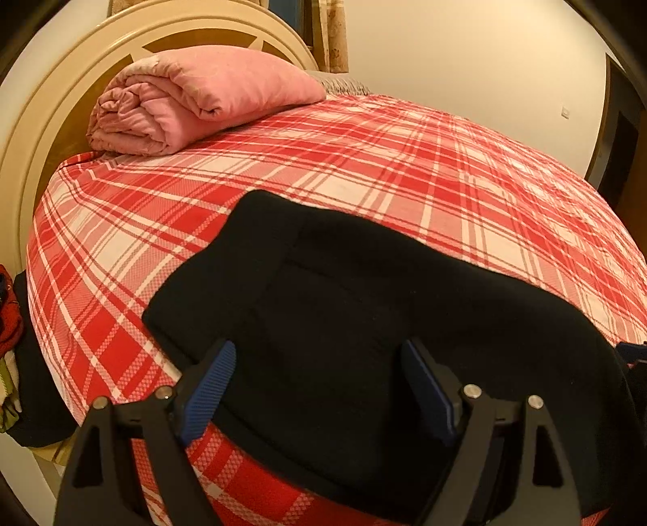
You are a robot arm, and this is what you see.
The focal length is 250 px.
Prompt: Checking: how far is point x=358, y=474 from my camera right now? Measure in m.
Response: 0.078

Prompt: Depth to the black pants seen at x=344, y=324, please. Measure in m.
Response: 0.110

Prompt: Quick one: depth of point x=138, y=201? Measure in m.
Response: 0.207

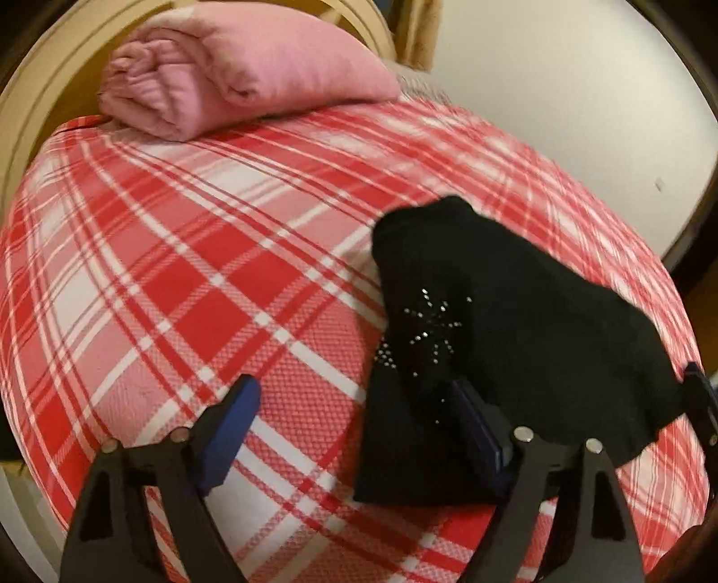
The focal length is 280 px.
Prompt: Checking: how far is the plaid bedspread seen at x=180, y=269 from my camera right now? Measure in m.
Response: 0.138

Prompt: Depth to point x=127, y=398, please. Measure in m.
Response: 0.092

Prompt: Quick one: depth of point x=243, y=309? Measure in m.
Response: 0.133

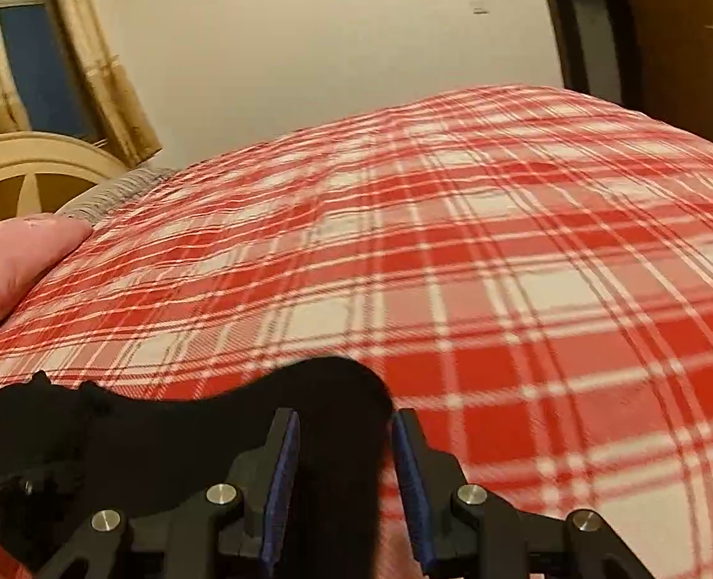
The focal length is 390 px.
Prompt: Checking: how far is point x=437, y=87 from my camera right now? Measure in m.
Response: 1.591

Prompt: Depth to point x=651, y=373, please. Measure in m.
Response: 0.150

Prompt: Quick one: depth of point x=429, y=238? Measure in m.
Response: 0.308

